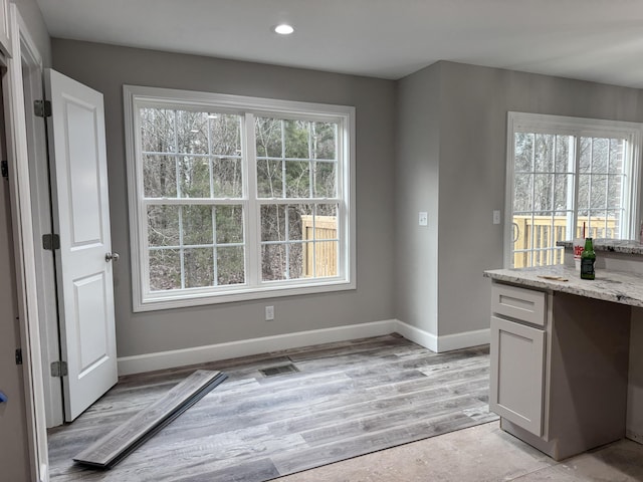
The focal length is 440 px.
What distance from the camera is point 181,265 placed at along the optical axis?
359 centimetres

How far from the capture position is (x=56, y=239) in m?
2.57

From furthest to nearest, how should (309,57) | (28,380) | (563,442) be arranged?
(309,57)
(563,442)
(28,380)

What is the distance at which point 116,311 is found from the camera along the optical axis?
3342 mm

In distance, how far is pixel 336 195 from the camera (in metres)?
4.14

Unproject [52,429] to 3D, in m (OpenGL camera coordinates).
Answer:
(-1.57, -1.10, -2.59)

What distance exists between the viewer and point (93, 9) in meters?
2.62

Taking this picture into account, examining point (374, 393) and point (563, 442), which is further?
point (374, 393)

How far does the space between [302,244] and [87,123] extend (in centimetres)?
196

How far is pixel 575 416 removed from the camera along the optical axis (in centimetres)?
228

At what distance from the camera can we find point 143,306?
341 centimetres

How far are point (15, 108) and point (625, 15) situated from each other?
344 centimetres

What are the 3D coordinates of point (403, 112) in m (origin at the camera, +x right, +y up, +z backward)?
(0.76, 1.19, -4.11)

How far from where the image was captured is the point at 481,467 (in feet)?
7.22

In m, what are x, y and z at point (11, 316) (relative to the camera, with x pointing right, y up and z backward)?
(-1.24, -0.30, -1.77)

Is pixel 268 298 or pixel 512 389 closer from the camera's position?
pixel 512 389

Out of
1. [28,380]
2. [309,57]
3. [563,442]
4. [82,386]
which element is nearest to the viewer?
[28,380]

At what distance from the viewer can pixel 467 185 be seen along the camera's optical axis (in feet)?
12.6

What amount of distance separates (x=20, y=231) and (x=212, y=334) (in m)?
2.07

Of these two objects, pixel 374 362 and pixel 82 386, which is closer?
pixel 82 386

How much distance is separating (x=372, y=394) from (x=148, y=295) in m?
1.87

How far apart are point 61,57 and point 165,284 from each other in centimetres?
178

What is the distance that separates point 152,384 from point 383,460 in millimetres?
1824
